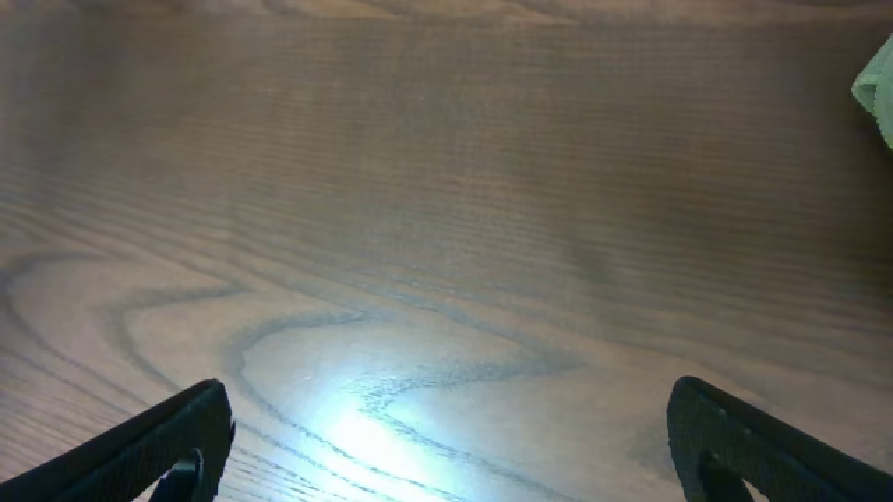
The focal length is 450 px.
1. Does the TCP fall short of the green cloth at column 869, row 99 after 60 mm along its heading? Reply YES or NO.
YES
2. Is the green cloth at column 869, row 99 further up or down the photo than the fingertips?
The green cloth at column 869, row 99 is further up in the photo.
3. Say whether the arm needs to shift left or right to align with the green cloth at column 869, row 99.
Right, no doubt.
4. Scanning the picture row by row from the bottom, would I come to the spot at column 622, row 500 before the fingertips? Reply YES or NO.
YES.
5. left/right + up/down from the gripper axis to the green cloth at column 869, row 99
It's 194 mm to the right and 48 mm up in the gripper's frame.
